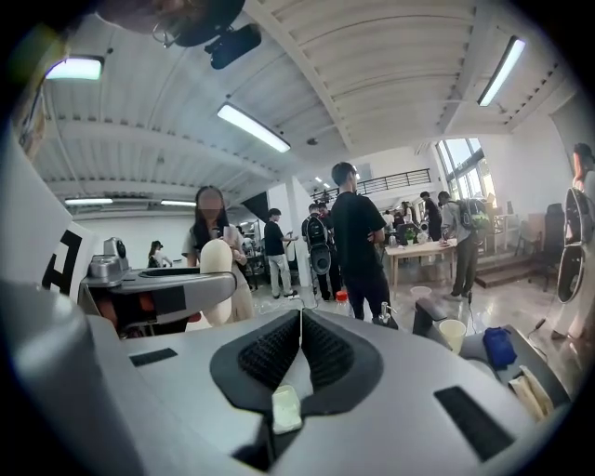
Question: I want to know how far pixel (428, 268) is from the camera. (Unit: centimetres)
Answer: 237.9 centimetres

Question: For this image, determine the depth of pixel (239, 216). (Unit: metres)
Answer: 4.673 metres

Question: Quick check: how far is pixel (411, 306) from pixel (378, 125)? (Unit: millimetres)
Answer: 3002 millimetres

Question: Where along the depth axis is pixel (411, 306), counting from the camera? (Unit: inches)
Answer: 61.7 inches

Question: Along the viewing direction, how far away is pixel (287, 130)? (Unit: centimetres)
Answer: 196.5 centimetres

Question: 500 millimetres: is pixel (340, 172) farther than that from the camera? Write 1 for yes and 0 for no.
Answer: 1

